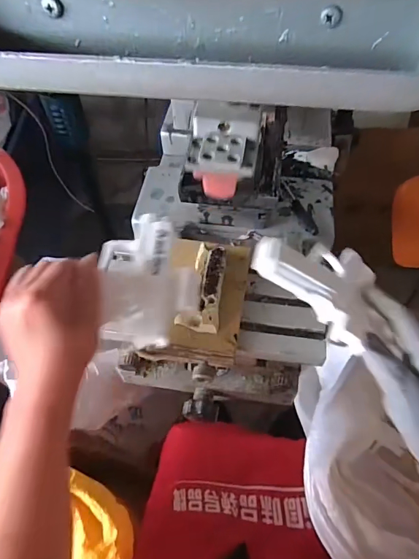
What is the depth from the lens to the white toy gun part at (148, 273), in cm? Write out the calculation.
Opposite edges: (148, 213), (148, 347)
Actual size across the view: about 11.7 cm
Size in the image = 347 - 213 = 134 px
Focal length: about 410 px
Depth = focal length * actual size / size in the image = 410 * 11.7 / 134 = 35.8 cm
